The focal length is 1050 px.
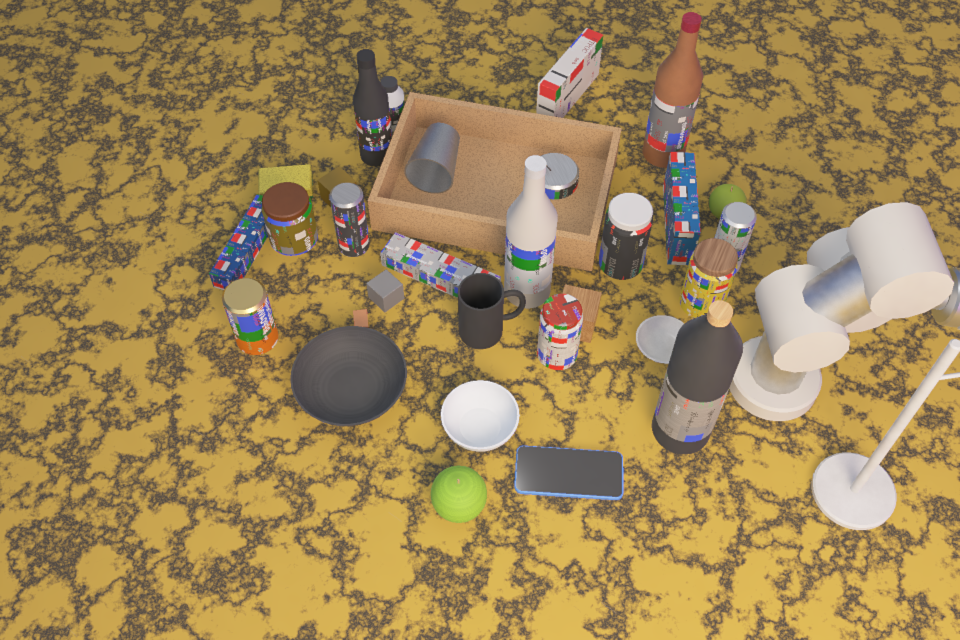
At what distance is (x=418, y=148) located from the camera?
1783mm

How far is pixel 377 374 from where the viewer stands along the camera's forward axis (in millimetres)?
1615

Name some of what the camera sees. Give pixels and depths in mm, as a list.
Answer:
- box (681, 208): 1695 mm
- bottle (530, 238): 1541 mm

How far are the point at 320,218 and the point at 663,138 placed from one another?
0.606 metres

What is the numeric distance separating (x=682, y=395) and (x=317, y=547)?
0.547 m

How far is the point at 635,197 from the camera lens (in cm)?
163.6

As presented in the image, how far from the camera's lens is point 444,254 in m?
1.707

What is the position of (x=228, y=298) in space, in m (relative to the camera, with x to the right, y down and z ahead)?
(-0.373, -0.032, 1.551)

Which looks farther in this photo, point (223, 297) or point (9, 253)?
point (9, 253)

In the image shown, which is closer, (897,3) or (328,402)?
(328,402)

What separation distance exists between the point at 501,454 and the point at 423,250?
0.375 m

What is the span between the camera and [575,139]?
6.050 feet

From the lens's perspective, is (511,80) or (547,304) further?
(511,80)

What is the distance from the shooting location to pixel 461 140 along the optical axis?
1894mm

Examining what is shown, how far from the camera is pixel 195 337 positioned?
5.439ft

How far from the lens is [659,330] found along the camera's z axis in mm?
1660

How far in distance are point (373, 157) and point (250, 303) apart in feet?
1.387

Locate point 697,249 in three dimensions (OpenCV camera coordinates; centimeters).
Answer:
(33.1, -10.7, 159.2)
